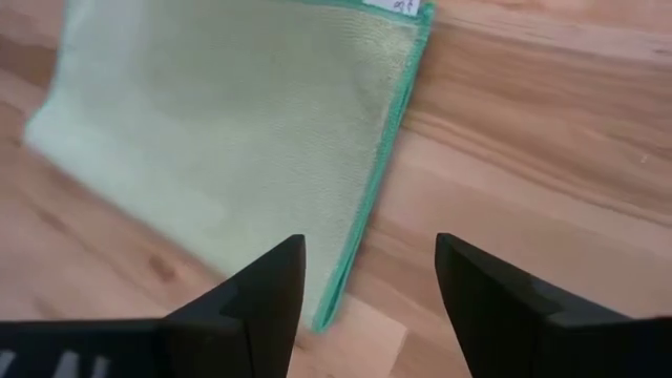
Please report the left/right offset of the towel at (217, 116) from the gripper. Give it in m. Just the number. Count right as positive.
-0.106

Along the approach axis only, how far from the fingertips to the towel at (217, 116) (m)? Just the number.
0.164

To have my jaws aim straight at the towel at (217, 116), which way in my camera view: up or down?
up

